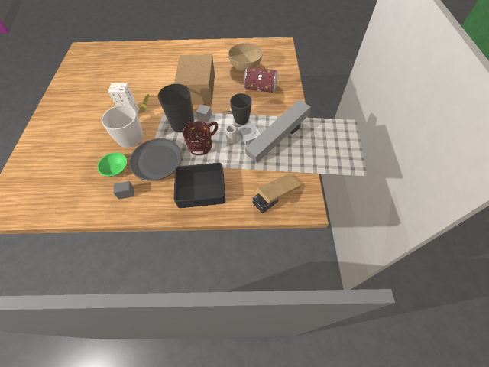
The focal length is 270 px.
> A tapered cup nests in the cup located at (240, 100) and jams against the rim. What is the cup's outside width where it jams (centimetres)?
6.4
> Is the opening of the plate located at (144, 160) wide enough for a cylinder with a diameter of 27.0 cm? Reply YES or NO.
NO
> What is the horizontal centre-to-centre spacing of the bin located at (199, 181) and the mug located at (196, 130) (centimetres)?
15.4
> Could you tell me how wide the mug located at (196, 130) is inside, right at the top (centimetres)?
7.8
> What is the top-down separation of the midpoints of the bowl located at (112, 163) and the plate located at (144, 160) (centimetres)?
12.4
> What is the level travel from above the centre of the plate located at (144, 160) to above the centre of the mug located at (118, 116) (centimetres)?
14.4
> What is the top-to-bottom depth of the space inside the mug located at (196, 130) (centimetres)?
6.2
